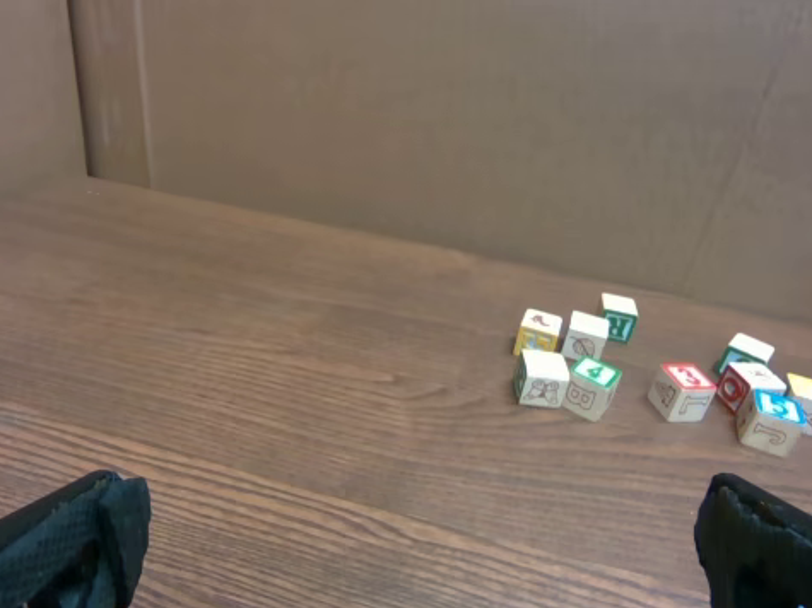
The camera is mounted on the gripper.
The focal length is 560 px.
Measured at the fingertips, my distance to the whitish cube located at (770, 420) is 381 mm.
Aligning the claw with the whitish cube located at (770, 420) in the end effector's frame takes 252 mm right and 162 mm down.
